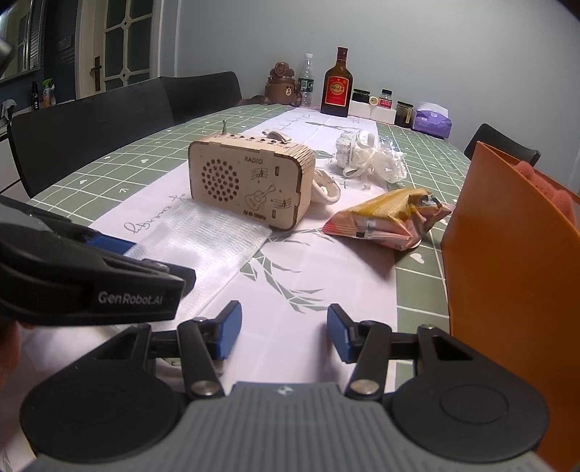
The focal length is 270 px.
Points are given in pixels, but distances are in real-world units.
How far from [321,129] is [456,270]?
54.0cm

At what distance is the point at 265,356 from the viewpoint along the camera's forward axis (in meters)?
0.15

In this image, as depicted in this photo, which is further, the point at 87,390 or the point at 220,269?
the point at 220,269

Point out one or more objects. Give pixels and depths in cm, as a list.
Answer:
- radio (250, 183): 23.2 cm
- whitish strap (326, 189): 27.1 cm
- orange bag (508, 261): 11.4 cm
- yellow snack bag (388, 220): 20.6 cm

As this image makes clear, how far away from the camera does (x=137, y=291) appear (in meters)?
0.10

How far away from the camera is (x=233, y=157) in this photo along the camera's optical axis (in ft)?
0.74

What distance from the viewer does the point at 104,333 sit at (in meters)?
0.14

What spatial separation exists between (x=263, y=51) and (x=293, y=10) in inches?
8.96

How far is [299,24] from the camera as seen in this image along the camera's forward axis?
826 mm

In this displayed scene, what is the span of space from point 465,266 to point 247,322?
167 mm

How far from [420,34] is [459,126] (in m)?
0.41

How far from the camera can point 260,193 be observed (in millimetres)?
234

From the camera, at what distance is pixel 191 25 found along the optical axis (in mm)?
901

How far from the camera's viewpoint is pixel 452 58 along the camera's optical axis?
726 mm

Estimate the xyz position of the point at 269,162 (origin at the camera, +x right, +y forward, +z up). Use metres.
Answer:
(-0.013, 0.215, 0.067)

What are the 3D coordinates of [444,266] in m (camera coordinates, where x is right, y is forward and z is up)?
(0.151, 0.228, -0.021)

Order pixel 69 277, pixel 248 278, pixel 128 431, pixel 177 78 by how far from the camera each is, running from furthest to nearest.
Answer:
pixel 177 78 → pixel 248 278 → pixel 69 277 → pixel 128 431

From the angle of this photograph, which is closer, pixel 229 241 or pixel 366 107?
pixel 229 241
